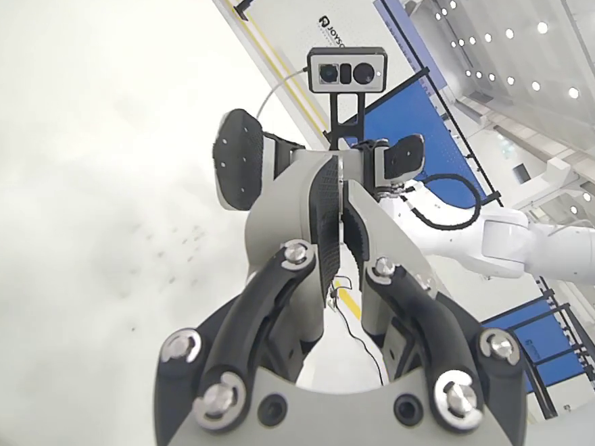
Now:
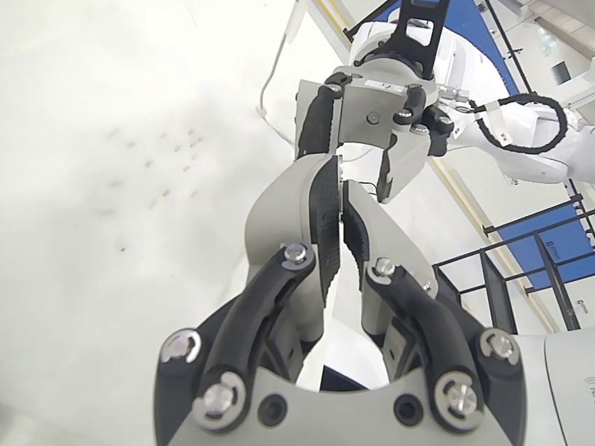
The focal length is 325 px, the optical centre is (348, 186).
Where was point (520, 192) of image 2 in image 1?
[494, 289]
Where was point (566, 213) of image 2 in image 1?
[540, 308]
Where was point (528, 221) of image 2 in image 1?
[504, 318]
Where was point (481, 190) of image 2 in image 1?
[456, 284]
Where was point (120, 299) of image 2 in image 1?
[128, 374]
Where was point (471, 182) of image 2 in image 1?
[446, 275]
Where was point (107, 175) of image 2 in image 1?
[129, 262]
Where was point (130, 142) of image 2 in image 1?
[149, 235]
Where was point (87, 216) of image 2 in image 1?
[110, 297]
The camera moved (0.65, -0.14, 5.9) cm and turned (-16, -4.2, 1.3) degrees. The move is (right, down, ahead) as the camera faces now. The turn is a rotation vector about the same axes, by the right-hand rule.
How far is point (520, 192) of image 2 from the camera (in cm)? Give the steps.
Match in image 1: (494, 289)
Lens distortion: small
With the camera's turn undone = (494, 289) rotated by (16, 4.2, -1.3) degrees = (517, 193)
Shift in x = 517 - 520 = -3 px, too small to triangulate
Estimated depth ~ 366.8 cm
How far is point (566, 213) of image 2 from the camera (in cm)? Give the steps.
Match in image 1: (540, 308)
Lens distortion: small
With the camera's turn undone = (540, 308) rotated by (16, 4.2, -1.3) degrees = (562, 211)
Shift in x = 562 - 566 = -4 px, too small to triangulate
Estimated depth ~ 342.8 cm
